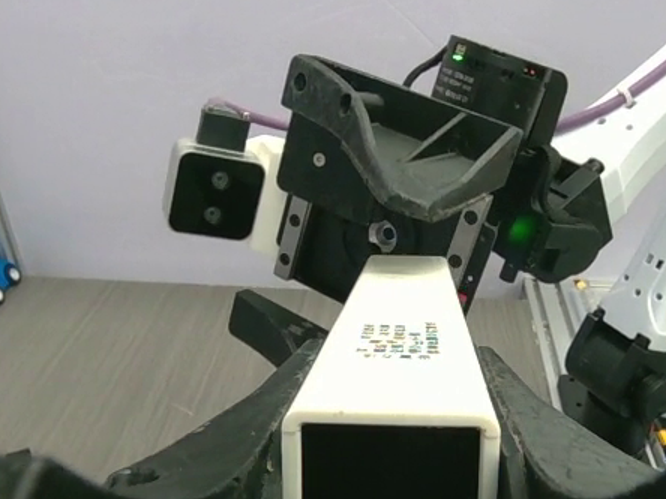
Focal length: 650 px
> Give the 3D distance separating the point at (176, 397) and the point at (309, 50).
41.7 centimetres
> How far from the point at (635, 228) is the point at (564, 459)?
82.7 centimetres
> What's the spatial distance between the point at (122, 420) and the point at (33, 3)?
48.3 centimetres
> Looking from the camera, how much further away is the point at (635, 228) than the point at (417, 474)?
73.1 centimetres
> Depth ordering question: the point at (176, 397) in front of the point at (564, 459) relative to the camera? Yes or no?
No
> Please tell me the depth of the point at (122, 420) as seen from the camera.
68.1 centimetres
